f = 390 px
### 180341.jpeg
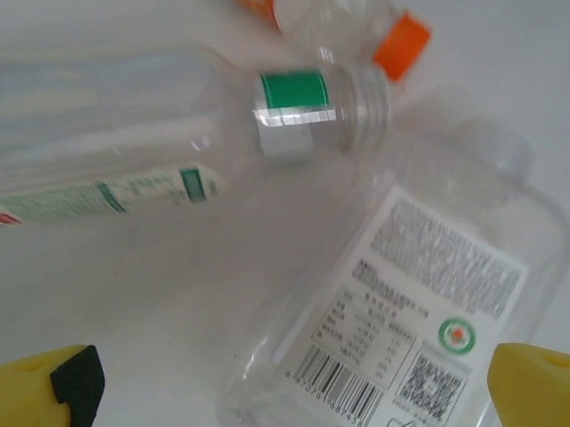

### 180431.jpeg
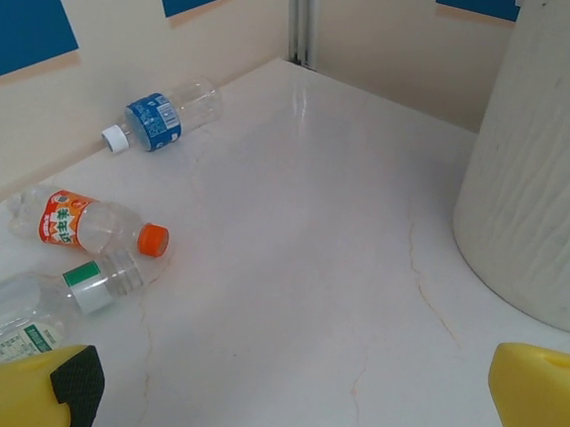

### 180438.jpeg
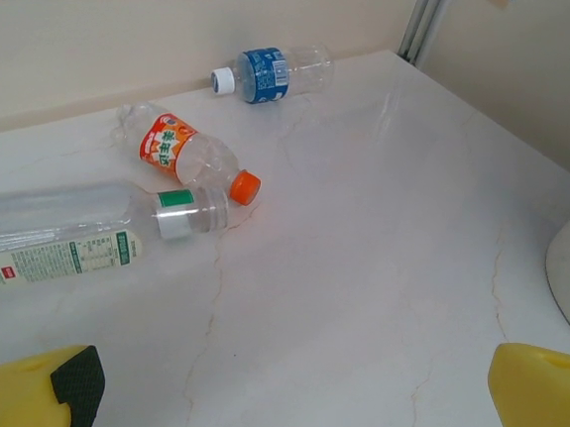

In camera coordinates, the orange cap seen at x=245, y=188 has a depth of 14.3 in.
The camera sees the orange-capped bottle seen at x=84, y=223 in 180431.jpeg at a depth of 14.2 in.
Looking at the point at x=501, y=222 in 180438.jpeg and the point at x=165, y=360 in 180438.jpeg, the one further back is the point at x=501, y=222 in 180438.jpeg.
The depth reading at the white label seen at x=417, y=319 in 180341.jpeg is 5.4 in.
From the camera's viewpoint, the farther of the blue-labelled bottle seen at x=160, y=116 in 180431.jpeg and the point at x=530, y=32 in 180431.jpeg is the blue-labelled bottle seen at x=160, y=116 in 180431.jpeg.
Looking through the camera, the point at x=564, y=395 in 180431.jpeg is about 2.7 in away.
